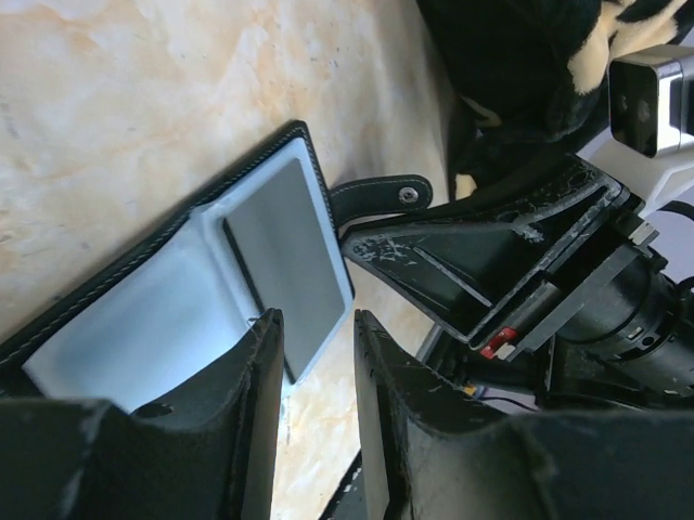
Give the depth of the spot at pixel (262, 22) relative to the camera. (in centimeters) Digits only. 18.9
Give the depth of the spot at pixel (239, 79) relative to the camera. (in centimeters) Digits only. 18.0
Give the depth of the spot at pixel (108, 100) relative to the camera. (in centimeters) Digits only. 13.4
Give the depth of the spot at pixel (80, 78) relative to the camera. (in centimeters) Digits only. 12.7
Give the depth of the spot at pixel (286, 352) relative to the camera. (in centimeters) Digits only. 20.1
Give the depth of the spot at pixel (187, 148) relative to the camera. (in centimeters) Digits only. 16.0
